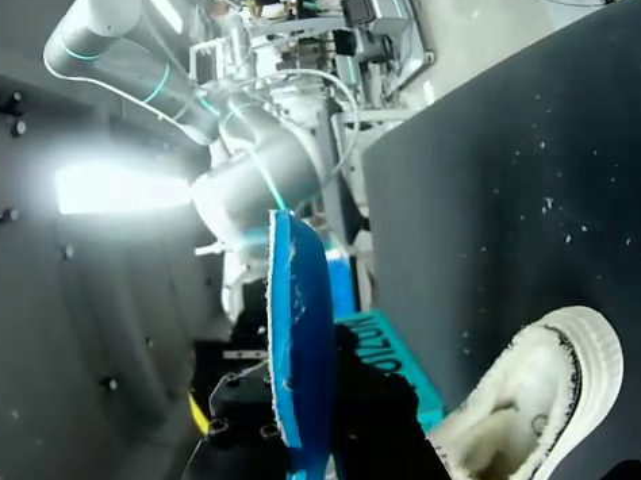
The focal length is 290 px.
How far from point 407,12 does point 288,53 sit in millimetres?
2270

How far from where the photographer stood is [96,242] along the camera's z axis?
7.314 feet

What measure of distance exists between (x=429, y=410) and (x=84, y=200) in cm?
204.7

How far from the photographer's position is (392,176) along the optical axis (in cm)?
47.4

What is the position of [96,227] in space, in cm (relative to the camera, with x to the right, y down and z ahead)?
(-226.5, -14.7, 225.2)

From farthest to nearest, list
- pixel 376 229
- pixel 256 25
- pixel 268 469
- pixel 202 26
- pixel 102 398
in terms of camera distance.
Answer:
pixel 202 26 → pixel 102 398 → pixel 256 25 → pixel 376 229 → pixel 268 469

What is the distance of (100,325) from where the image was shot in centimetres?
211.5

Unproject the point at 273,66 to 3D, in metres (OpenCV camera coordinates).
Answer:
(-0.589, -2.263, 3.208)

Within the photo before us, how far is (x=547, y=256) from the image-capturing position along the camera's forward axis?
0.482 ft

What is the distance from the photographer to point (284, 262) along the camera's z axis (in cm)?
7.3

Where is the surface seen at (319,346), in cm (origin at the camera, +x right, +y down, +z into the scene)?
(0.0, 2.9, 7.3)

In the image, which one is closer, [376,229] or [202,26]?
[376,229]

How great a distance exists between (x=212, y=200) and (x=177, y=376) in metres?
4.123

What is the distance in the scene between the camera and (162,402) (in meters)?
2.820

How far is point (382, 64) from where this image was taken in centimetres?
193.5

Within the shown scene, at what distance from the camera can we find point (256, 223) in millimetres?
349

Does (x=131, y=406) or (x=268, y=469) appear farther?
(x=131, y=406)

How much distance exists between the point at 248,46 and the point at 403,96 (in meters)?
1.201

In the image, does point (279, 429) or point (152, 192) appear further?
point (152, 192)

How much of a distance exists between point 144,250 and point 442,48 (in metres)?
3.678

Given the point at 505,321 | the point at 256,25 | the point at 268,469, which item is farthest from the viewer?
the point at 256,25

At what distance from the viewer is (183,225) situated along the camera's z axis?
4353 mm

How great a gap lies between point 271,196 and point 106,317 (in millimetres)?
2931
